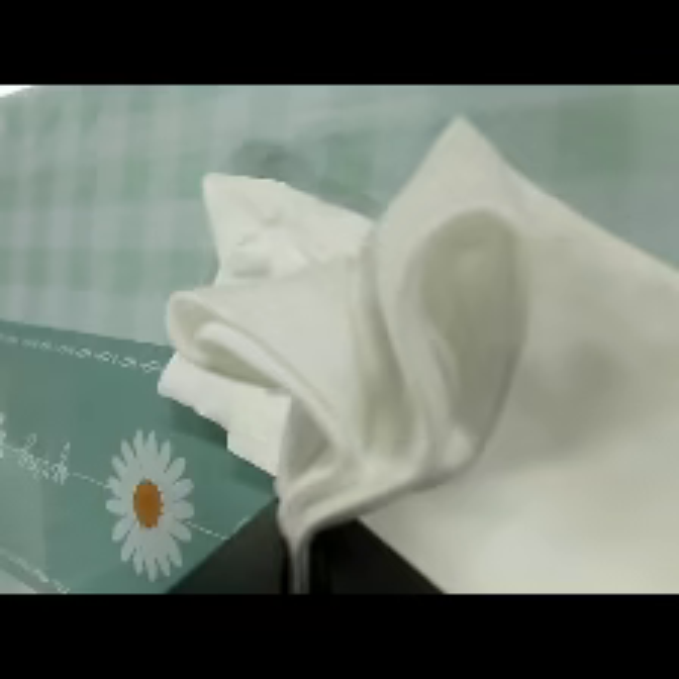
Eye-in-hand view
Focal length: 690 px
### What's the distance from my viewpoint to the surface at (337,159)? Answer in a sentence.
Relative to the camera, the surface at (337,159) sits at a depth of 17.8 in.

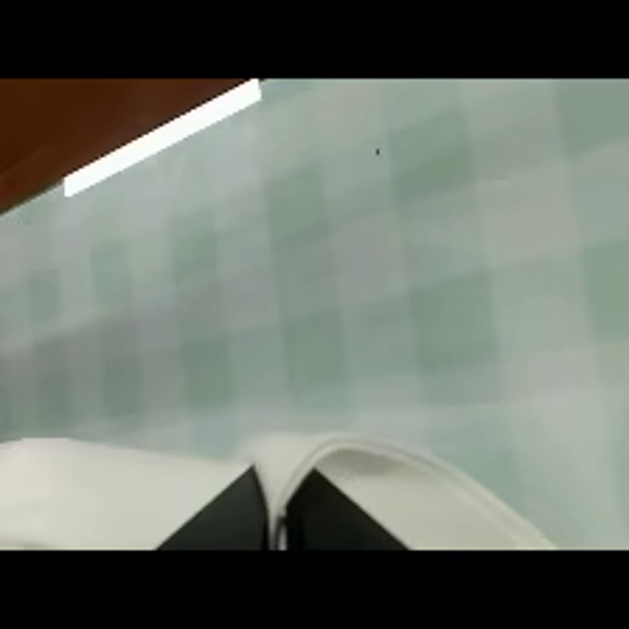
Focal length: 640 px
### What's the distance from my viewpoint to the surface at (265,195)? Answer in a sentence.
Relative to the camera, the surface at (265,195) sits at a depth of 14.3 in.

